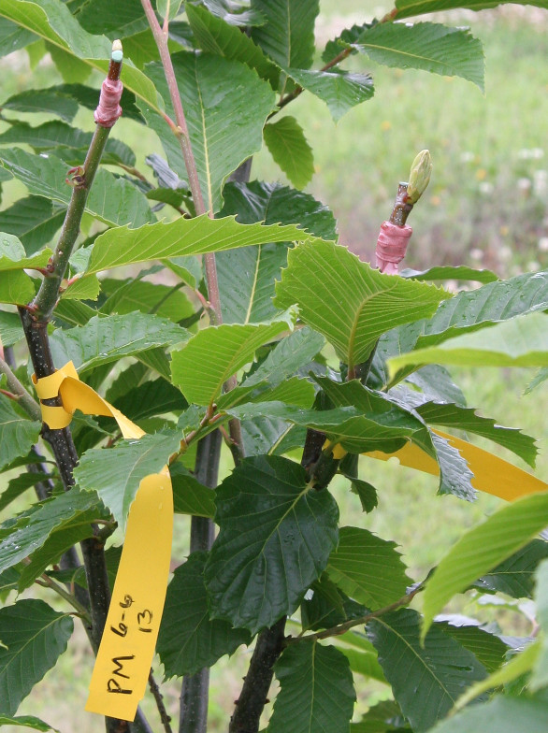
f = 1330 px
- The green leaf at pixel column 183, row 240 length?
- Around 0.128m
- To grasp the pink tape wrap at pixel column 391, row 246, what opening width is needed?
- Around 0.016m
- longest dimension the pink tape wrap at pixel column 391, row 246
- Around 0.028m
